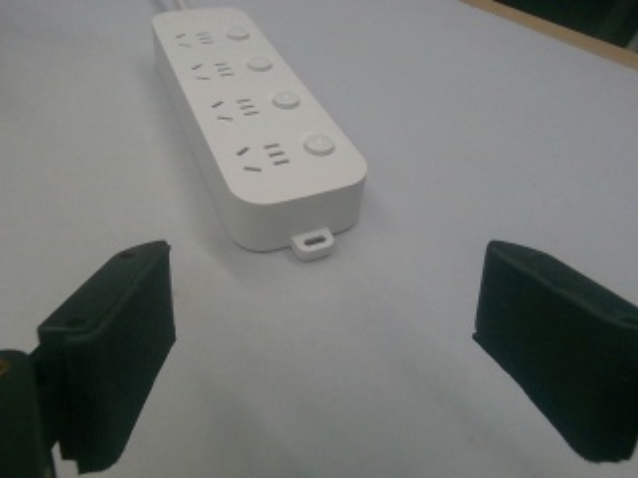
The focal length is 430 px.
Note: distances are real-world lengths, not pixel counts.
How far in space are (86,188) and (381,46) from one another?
261mm

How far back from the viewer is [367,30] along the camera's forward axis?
378 millimetres

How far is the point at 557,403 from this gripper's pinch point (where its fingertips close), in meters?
0.06

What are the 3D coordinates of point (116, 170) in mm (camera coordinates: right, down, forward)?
(-110, -37, 225)

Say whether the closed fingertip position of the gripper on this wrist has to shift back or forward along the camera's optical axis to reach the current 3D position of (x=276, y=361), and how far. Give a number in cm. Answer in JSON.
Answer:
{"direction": "forward", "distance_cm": 5.3}

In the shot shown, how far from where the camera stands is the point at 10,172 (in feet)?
0.70

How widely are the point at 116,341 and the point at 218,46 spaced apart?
0.24 metres

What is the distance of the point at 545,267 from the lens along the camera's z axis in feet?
0.29

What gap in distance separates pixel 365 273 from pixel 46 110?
0.22 m

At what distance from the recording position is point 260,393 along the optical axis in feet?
0.51

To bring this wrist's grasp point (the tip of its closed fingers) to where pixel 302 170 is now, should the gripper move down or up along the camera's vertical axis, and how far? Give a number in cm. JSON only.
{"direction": "up", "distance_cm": 3.7}

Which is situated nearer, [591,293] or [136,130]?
[591,293]

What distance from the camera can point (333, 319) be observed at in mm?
182

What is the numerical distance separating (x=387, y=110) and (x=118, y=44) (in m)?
0.21

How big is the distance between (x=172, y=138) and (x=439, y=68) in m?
0.22

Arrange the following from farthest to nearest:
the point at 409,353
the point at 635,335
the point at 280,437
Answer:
the point at 409,353, the point at 280,437, the point at 635,335

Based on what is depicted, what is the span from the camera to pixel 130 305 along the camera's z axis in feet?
0.23

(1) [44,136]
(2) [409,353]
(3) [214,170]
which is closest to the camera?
(2) [409,353]

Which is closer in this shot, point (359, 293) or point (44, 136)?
point (359, 293)

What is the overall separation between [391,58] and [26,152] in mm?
268

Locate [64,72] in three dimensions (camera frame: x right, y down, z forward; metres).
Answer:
(-0.175, -0.115, 0.282)

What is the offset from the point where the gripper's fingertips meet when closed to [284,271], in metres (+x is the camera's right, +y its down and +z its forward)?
(-0.014, 0.008, 0.082)

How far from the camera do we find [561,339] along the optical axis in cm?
8.0

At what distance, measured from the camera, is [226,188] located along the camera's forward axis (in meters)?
0.18

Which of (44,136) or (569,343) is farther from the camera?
(44,136)

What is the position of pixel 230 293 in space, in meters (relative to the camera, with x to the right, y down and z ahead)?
(-0.038, 0.023, 0.183)

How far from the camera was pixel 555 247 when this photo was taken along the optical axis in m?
0.23
